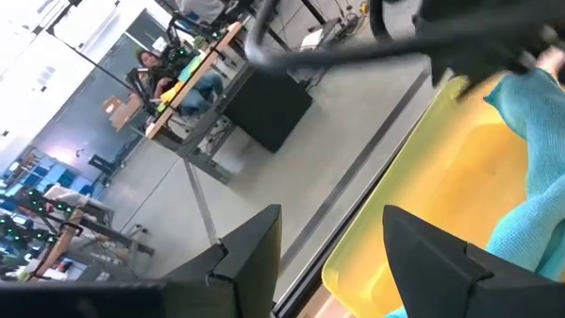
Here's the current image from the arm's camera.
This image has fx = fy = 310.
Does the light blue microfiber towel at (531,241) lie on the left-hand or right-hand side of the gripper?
right
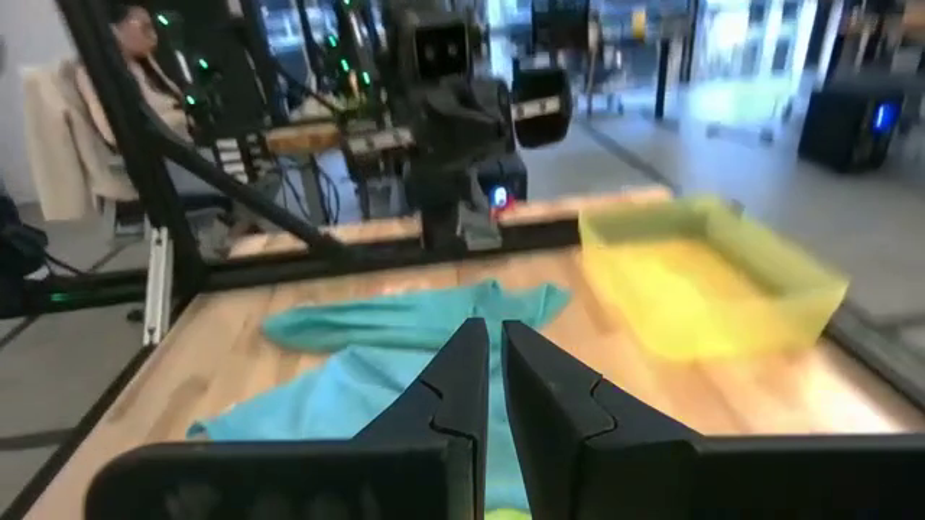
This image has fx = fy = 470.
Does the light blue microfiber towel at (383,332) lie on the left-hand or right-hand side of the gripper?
left
